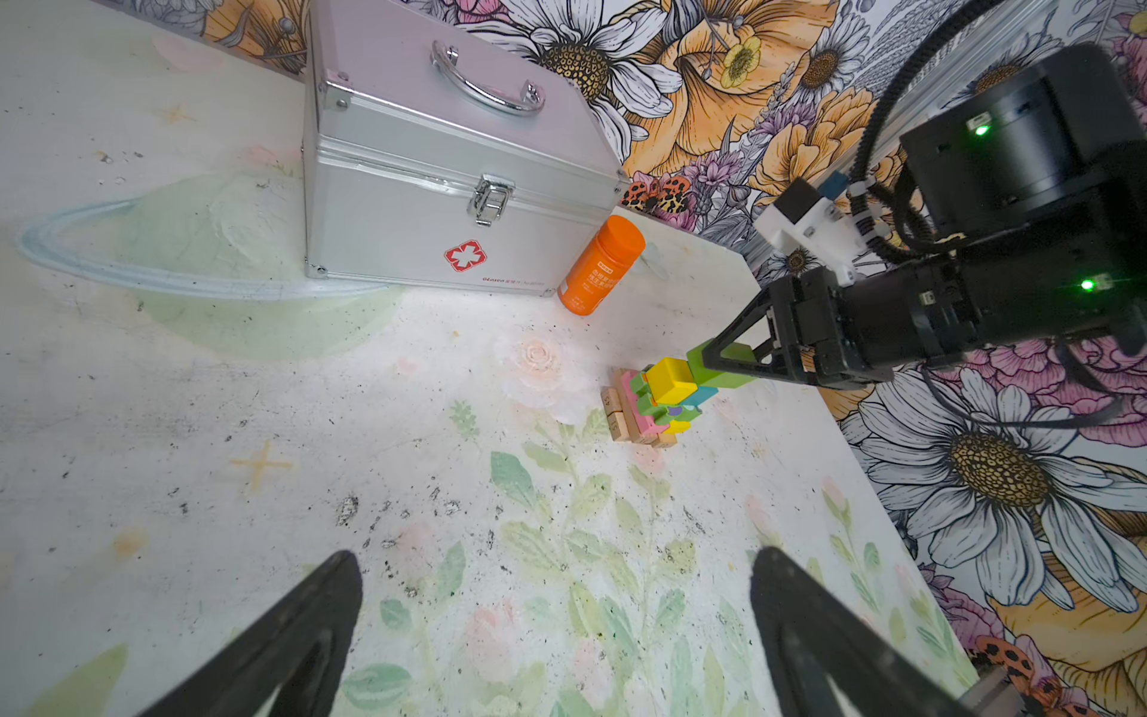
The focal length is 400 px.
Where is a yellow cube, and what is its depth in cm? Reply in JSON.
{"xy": [671, 377], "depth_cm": 36.9}
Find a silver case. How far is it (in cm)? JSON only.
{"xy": [404, 145], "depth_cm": 27.5}
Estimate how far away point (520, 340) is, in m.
0.423
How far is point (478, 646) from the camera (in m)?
0.264
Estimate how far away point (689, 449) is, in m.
0.465
